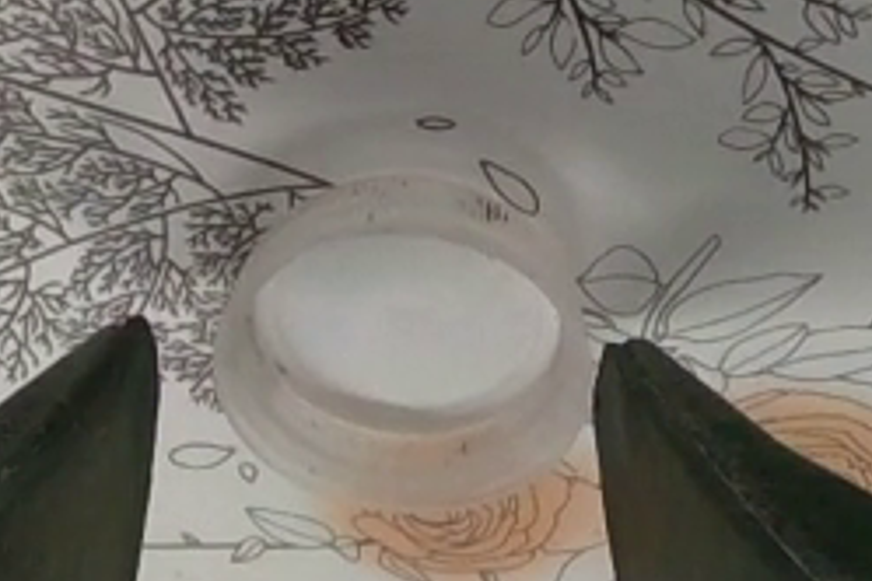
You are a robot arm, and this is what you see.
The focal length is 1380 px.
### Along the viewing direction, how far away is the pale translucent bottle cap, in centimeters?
Approximately 15.6 cm.

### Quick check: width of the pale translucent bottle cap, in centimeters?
Approximately 4.2 cm.

